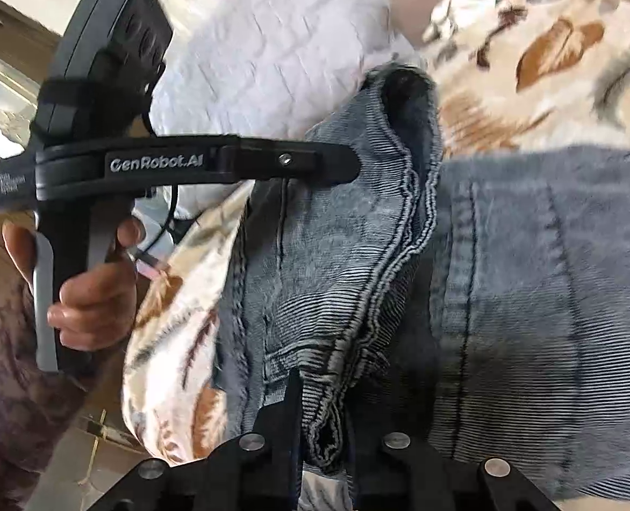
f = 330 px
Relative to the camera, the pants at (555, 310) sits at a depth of 0.111 m.
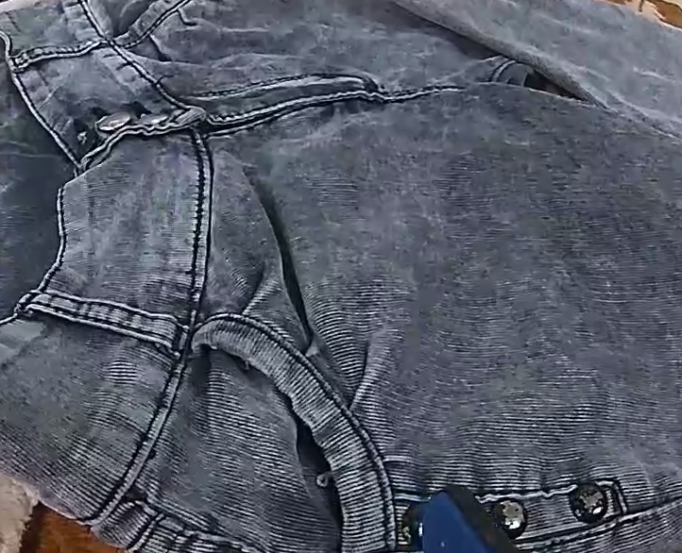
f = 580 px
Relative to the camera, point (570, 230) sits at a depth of 0.247 m.
